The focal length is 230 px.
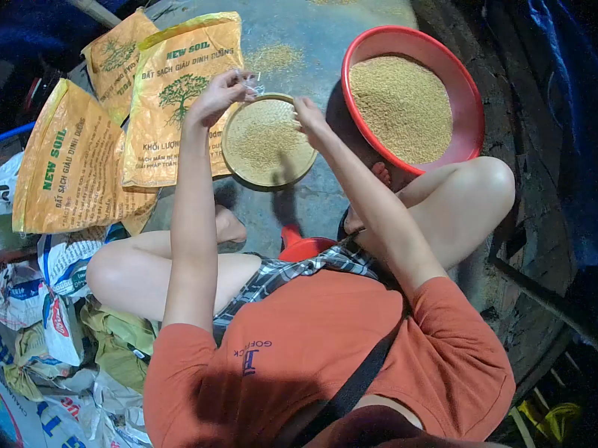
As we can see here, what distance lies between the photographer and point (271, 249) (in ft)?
2.163

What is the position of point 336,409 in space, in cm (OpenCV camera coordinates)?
(3.4, 15.2, 14.0)

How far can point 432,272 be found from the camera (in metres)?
0.245

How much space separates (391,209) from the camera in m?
0.317

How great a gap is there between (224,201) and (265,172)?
5.85 inches

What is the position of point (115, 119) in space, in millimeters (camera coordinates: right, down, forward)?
(-652, -382, 563)

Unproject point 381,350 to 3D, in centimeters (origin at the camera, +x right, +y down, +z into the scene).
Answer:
(8.9, 13.3, 20.5)

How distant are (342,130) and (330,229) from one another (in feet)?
0.942

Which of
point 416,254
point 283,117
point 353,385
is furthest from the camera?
point 283,117

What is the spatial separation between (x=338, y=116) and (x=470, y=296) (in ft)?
2.806

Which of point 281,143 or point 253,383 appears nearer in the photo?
point 253,383

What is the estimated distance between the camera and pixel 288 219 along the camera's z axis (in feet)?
2.138

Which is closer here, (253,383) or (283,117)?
(253,383)

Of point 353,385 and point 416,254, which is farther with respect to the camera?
point 416,254

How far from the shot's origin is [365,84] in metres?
0.500

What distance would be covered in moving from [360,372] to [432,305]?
104 mm

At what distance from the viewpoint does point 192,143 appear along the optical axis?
0.276 metres

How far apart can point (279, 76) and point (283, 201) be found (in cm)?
38.3

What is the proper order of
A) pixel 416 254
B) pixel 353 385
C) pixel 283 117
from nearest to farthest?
pixel 353 385 < pixel 416 254 < pixel 283 117

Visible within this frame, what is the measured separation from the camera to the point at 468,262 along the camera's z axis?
0.698 meters

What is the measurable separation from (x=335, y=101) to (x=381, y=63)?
0.205 metres

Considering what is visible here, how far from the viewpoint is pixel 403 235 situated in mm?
299

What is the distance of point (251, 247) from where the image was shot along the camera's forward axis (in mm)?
661
